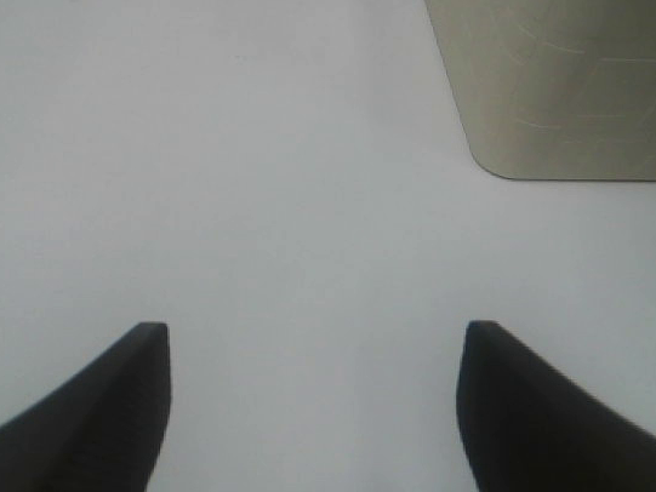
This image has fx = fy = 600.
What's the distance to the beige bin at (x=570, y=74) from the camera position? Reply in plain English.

The distance from the camera to the beige bin at (x=570, y=74) is 379 mm.

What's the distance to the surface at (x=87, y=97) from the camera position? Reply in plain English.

The distance from the camera to the surface at (x=87, y=97) is 490 mm.

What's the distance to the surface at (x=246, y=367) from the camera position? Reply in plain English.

The distance from the camera to the surface at (x=246, y=367) is 363 mm.

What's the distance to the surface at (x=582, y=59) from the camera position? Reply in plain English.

The distance from the camera to the surface at (x=582, y=59) is 368 mm.

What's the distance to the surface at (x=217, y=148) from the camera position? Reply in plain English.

The distance from the camera to the surface at (x=217, y=148) is 468 mm.

